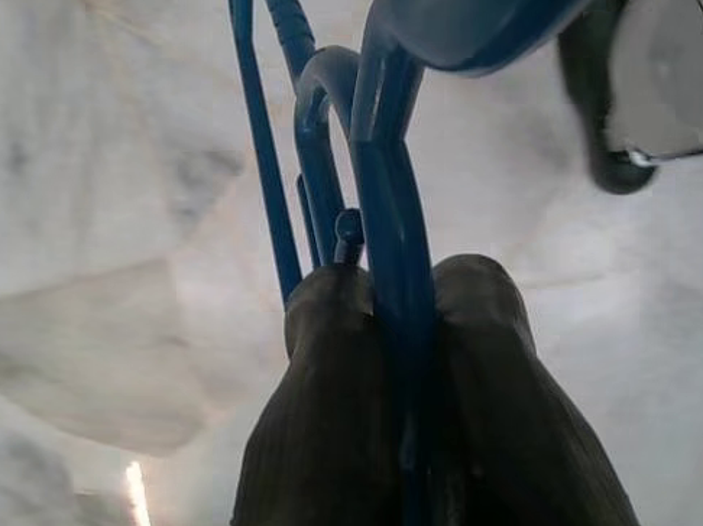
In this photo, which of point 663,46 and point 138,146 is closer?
point 663,46

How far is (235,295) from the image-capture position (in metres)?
0.641

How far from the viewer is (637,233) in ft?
1.864

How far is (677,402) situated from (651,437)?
0.048 meters

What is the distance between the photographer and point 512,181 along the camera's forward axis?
570 millimetres

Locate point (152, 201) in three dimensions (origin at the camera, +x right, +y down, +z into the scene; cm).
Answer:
(-21.7, -6.7, 62.8)

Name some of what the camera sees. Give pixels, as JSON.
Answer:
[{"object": "blue hanger", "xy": [388, 178]}]

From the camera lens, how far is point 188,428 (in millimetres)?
700

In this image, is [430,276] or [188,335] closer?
[430,276]

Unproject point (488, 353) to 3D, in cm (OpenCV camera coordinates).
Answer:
(1.6, 1.1, 6.7)

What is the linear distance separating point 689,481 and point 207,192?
0.614 metres

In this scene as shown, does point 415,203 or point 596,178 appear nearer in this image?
point 415,203

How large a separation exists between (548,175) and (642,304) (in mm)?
167

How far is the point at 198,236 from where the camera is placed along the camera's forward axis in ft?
2.066

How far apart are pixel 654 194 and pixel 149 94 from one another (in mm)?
516

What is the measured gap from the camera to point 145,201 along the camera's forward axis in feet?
2.066

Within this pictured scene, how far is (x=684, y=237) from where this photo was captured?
1.840ft

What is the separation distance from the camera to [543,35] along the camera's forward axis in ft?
0.228
